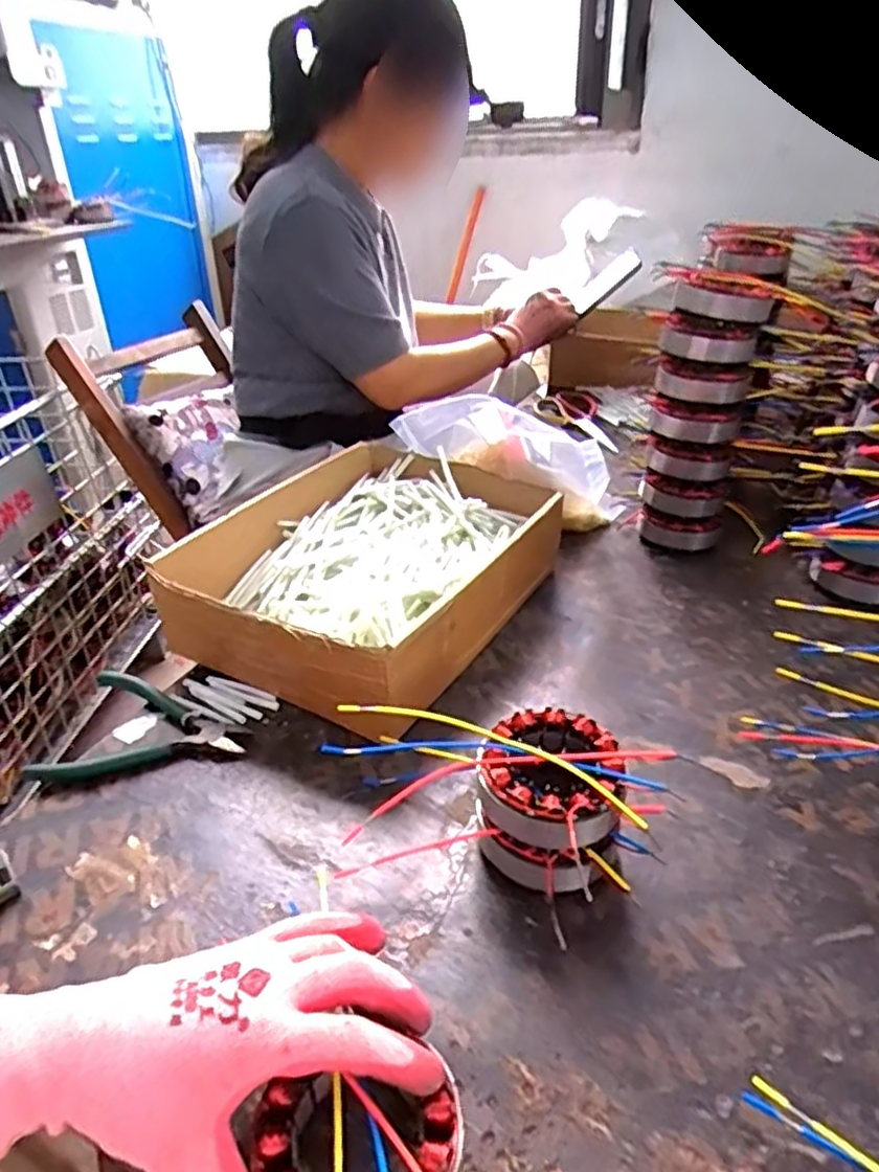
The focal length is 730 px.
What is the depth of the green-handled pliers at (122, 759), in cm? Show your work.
Edges: (25, 779), (234, 740)
True span across the line of sight ≈ 16.0 cm
Span in the image = √((234 - 25)² + (779 - 740)²) = 213 px
Distance from the camera = focal length · true span / span in the image = 730 · 16.0 / 213 = 54.8 cm
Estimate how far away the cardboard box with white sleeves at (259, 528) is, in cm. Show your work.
Edges: (146, 568), (554, 568)
True span across the line of sight ≈ 37.9 cm
Span in the image = 554 - 146 = 408 px
Distance from the camera = focal length · true span / span in the image = 730 · 37.9 / 408 = 67.8 cm
